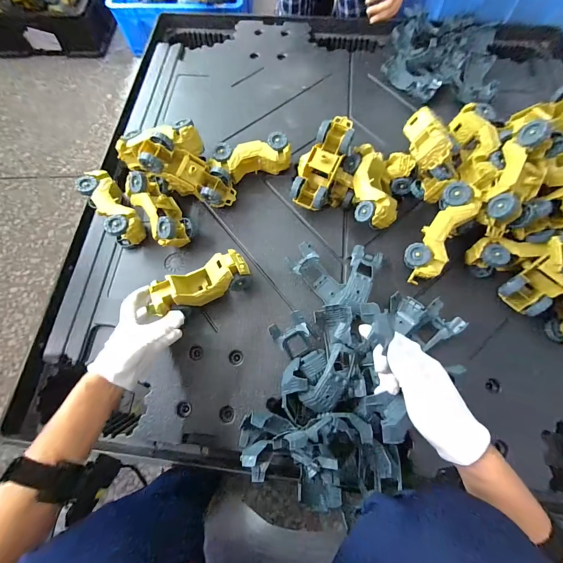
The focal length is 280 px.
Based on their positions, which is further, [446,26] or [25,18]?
[25,18]

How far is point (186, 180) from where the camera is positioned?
19.71 inches

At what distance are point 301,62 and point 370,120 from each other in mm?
240

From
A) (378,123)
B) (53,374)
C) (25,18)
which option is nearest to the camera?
(53,374)

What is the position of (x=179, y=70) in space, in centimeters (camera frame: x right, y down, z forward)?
(-25.2, -52.0, 68.6)

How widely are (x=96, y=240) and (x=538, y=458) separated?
821 millimetres

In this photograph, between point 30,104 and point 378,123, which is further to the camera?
point 30,104

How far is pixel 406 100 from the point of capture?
2.053ft

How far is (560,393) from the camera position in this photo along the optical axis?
0.43 m

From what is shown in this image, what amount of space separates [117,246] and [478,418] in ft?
2.30

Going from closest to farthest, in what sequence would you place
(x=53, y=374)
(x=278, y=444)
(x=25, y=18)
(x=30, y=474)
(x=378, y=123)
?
(x=30, y=474) → (x=278, y=444) → (x=53, y=374) → (x=378, y=123) → (x=25, y=18)

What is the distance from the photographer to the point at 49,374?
51.9 cm

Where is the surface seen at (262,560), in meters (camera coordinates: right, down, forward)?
(-0.027, 0.400, 0.400)

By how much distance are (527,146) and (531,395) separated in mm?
380

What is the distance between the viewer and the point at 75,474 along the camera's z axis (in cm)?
32.5

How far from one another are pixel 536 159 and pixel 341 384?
18.07 inches

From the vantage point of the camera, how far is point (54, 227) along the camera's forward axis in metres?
0.73

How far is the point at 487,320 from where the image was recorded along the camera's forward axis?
477mm

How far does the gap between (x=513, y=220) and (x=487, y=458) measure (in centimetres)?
37.6

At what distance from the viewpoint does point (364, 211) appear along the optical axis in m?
0.50

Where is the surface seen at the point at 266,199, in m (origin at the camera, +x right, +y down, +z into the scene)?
(-0.031, -0.167, 0.567)

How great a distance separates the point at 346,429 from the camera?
1.239 feet

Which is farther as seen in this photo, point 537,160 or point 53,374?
point 53,374
